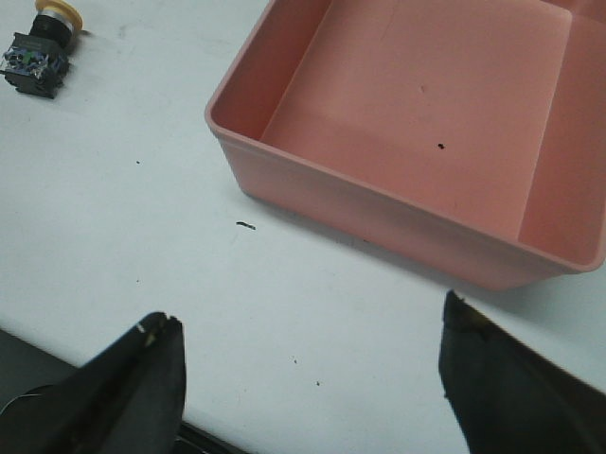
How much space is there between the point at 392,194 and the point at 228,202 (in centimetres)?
15.0

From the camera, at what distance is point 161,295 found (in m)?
0.337

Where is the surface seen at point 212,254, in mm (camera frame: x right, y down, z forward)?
(-66, 29, 350)

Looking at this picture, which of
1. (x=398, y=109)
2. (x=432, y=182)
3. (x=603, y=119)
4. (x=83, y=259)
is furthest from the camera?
(x=398, y=109)

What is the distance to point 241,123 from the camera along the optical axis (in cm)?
33.4

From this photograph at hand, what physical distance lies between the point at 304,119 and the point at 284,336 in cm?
17.9

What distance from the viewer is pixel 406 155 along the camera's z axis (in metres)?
0.384

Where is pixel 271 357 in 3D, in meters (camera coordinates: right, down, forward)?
(-0.020, 0.098, 0.324)

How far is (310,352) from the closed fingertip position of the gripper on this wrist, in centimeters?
21.9

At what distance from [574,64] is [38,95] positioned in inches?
17.89

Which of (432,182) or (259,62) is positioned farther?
(432,182)

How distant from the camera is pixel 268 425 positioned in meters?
0.308

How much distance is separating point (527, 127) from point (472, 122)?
0.047m

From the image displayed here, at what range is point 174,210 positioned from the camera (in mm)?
362

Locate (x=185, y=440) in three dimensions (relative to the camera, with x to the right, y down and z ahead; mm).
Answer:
(-73, 143, 299)

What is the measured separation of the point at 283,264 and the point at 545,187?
206mm

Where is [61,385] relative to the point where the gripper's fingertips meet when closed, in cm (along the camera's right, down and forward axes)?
(-4.4, -0.3, -3.6)

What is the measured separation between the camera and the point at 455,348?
104 millimetres

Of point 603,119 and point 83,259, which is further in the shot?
point 83,259

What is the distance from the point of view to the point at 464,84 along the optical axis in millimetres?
414

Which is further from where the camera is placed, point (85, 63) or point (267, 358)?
point (85, 63)

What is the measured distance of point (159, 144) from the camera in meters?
0.383

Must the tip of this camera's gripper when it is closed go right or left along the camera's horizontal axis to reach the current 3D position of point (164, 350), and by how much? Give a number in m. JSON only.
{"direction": "left", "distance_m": 0.032}

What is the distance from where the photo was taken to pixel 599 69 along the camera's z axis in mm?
349

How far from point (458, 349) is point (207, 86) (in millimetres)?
353

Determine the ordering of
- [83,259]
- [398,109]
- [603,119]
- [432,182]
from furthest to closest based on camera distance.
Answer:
[398,109] → [432,182] → [83,259] → [603,119]

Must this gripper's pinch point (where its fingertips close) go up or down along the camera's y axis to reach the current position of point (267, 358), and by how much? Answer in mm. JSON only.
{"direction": "down", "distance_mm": 67}
